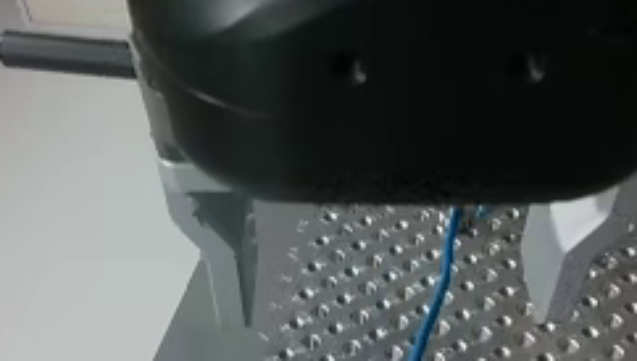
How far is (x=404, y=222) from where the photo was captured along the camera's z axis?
0.44m

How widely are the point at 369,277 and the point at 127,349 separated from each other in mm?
936

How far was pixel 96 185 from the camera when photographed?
156.3cm

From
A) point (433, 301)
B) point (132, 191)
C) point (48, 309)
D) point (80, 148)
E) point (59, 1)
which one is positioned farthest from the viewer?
point (59, 1)

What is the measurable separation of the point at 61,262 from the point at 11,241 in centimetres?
11.8

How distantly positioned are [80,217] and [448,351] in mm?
1231

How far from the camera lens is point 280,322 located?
1.290ft

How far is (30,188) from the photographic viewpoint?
1.57 meters

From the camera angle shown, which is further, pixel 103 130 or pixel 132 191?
pixel 103 130

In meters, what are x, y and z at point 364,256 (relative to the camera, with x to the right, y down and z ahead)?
(0.025, 0.041, 0.425)

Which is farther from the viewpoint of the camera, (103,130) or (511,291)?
(103,130)

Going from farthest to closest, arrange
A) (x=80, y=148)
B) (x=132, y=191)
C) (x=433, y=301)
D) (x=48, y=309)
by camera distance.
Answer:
(x=80, y=148) → (x=132, y=191) → (x=48, y=309) → (x=433, y=301)

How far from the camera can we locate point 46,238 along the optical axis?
146.1 centimetres

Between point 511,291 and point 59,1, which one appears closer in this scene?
point 511,291

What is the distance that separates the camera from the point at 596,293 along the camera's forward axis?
15.60 inches

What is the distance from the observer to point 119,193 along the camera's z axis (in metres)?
1.54

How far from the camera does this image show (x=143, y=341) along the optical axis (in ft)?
4.17

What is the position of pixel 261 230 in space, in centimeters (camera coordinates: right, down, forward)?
(-3.2, 2.8, 44.6)

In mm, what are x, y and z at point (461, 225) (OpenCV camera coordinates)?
(79, 25, 438)

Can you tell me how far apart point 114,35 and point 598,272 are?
1.74 m

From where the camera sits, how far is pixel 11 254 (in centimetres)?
143.6

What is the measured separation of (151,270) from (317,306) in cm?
103.1

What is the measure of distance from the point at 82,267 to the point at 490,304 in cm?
112.2
